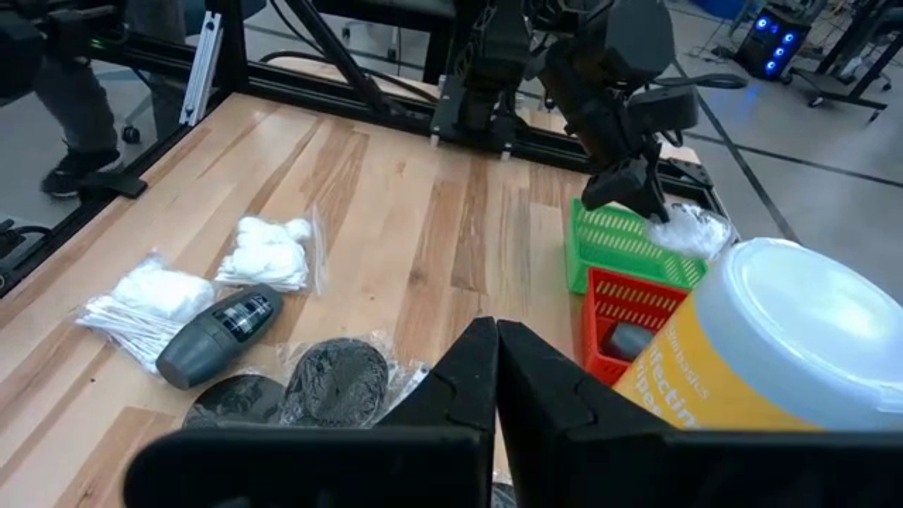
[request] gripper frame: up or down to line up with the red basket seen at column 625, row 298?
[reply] down
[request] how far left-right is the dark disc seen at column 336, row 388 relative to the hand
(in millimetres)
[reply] left: 102 millimetres
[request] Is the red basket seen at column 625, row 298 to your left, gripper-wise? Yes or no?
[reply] no
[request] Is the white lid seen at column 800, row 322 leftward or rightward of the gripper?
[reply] right
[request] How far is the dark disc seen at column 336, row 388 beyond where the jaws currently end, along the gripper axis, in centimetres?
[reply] approximately 20 centimetres
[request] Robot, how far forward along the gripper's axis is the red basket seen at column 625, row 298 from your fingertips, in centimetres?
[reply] approximately 33 centimetres
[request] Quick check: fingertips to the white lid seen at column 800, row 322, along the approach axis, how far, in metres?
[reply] approximately 0.10 metres
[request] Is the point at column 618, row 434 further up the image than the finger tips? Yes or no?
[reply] no
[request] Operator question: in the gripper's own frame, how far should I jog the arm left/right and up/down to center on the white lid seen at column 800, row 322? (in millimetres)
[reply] right: 154 millimetres / down: 49 millimetres
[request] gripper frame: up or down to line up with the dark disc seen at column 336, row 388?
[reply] down
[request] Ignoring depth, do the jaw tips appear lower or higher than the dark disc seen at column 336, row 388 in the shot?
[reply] higher
